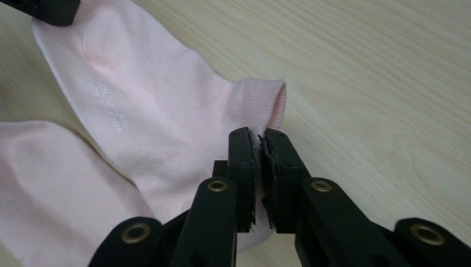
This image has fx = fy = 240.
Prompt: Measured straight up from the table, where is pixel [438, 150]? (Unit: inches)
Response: 0.0 inches

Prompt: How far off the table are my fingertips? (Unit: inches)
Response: 2.5 inches

